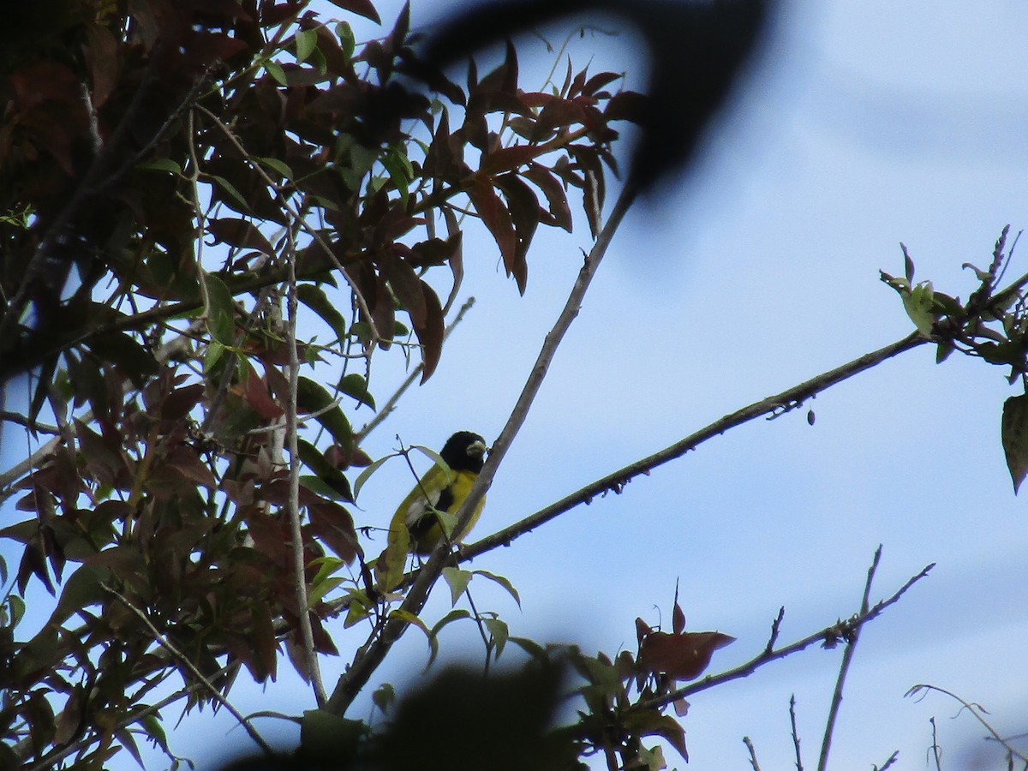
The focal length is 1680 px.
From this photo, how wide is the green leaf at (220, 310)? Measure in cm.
2.0
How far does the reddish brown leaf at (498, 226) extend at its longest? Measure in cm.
8.9
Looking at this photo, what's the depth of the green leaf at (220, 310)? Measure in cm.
116.4
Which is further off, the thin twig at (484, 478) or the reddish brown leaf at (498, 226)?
reddish brown leaf
